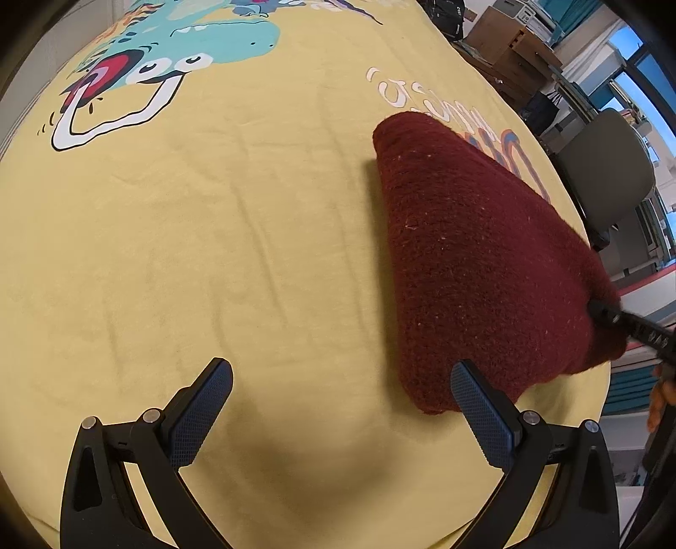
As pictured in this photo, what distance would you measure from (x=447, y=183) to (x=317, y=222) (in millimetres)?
107

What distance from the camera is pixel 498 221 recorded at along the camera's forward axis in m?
0.153

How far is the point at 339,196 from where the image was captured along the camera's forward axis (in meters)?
0.223

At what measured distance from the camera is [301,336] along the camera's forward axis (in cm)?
18.2

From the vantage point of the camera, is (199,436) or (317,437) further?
(317,437)

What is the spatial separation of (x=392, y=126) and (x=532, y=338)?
0.640 feet

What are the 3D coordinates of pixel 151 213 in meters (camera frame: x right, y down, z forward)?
(-0.162, -0.062, 0.175)

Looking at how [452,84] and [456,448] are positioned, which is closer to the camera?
[456,448]

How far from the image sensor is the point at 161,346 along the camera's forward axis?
153mm

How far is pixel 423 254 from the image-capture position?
16.6cm

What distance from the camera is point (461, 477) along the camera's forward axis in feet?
0.602

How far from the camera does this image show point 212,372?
0.305 feet

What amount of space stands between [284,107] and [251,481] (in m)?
0.359

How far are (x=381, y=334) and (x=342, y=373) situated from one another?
4.3 centimetres

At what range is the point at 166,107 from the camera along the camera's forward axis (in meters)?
0.204

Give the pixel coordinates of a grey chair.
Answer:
(608,168)

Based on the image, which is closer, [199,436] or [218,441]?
[199,436]

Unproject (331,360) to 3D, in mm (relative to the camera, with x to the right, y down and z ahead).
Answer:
(-6, 55, 182)
